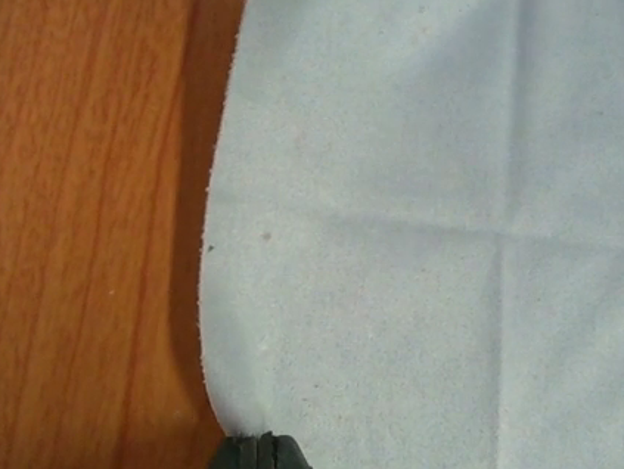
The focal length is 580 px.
- What's the camera's distance to the spot at pixel (152, 341)?
- 95mm
- what depth is the spot at pixel (387, 450) at
- 107mm
- From this vantage point, how far off is the spot at pixel (592, 437)?
- 117mm
- Is the spot at pixel (248, 337) in excess of 67mm from the lens? Reply YES or NO.
- YES
- Distance, the spot at pixel (214, 143) to the spot at pixel (304, 15)?
- 31mm
- The spot at pixel (248, 337) from the spot at pixel (217, 154), distance?
- 33mm
- Find the real distance, not the image one, between the spot at pixel (152, 341) and the spot at pixel (387, 450).
- 48mm
